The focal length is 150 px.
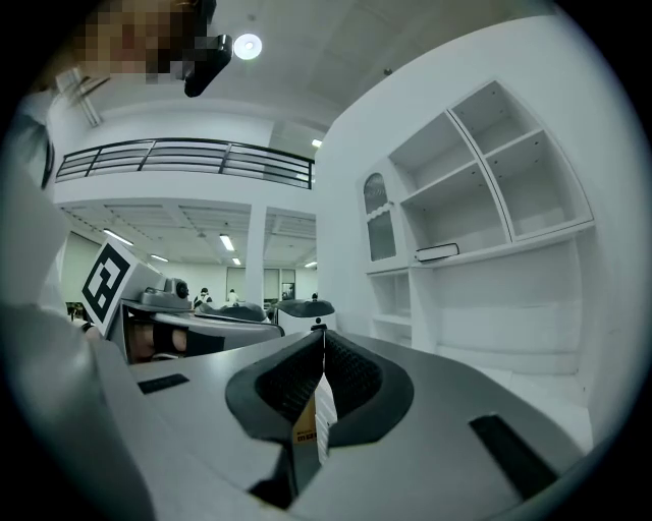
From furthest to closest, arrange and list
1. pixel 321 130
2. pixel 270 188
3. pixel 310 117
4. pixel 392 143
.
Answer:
pixel 321 130, pixel 310 117, pixel 270 188, pixel 392 143

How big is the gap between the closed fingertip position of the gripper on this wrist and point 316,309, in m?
1.273

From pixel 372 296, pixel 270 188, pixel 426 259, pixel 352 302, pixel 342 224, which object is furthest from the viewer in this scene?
pixel 270 188

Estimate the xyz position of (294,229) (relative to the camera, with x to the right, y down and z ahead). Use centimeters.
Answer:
(-68.4, -62.2, 323.5)

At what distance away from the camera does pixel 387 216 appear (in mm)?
760

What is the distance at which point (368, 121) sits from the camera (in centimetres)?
121.7

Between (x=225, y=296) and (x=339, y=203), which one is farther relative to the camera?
(x=225, y=296)

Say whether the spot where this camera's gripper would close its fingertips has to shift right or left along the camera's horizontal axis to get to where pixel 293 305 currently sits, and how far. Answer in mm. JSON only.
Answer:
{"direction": "left", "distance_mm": 280}

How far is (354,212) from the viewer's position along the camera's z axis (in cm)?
146.5

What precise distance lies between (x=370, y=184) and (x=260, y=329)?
99.6 centimetres

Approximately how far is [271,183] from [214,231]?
2.020m

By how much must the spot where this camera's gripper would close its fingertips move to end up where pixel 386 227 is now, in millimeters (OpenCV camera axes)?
(319, -215, 661)

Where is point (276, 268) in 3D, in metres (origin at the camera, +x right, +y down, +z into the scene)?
(-1.567, 0.304, 4.676)

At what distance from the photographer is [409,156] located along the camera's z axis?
0.724 m

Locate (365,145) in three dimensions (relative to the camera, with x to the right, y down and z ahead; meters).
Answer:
(0.372, -1.102, 1.277)

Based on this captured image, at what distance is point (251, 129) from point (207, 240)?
9.564 ft

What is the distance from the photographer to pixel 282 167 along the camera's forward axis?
8.330 ft

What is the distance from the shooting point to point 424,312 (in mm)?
634

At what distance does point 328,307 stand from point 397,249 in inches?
36.23

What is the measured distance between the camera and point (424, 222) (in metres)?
0.782

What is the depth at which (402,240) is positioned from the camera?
66.7cm

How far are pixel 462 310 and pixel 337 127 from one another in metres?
2.560

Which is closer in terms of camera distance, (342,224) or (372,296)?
(372,296)

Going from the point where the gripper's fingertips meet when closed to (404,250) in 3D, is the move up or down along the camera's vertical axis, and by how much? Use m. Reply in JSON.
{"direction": "up", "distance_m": 0.088}

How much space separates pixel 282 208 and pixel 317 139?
242.1 centimetres

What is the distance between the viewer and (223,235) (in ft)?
9.297

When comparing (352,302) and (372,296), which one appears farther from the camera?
(352,302)
